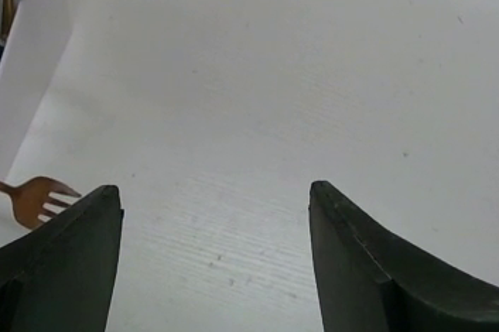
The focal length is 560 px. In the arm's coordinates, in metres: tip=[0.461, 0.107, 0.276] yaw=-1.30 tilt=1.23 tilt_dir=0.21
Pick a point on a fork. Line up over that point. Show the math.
Fork: pixel (36, 204)
Spot straight below the gripper: (168, 278)
Error right in the image ≈ -0.072 m
Error up in the image ≈ 0.025 m
Image right, in the arm's axes = (cos(yaw), sin(yaw)) = (cos(-1.30), sin(-1.30)) = (0.267, -0.964)
Image up, in the arm's axes = (-sin(yaw), cos(yaw)) = (0.964, 0.267)
Move = error right × image right + error up × image up = -0.072 × (0.267, -0.964) + 0.025 × (0.964, 0.267) = (0.005, 0.076) m
Target = tip + move = (0.461, 0.107) + (0.005, 0.076) = (0.466, 0.183) m
Length of the move = √(0.005² + 0.076²) = 0.076 m
Lined up to begin with (within 0.02 m)? 0.076 ≥ 0.02, so no
